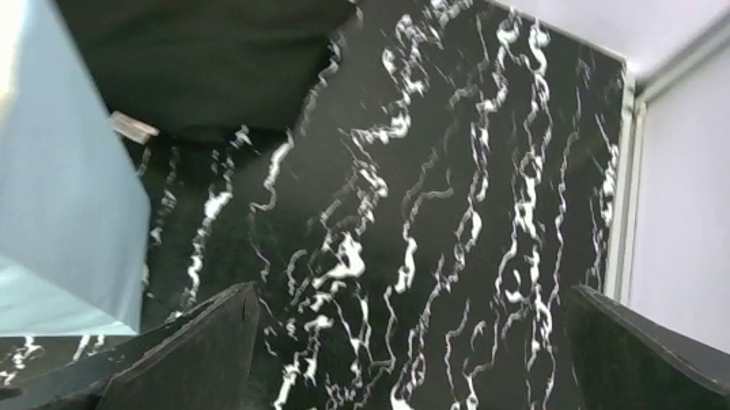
Along the line the hand is pointing, how far ahead of the fingertips does the black cloth at pixel (200,6) lie? 0.357 m
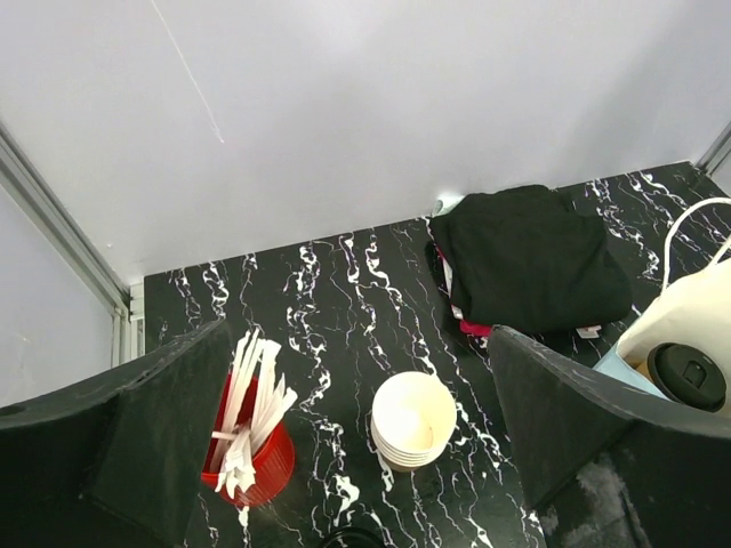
Along the line the hand is pointing, how far ahead of the fingertips does the takeout coffee cup at pixel (415,408) lie? 0.118 m
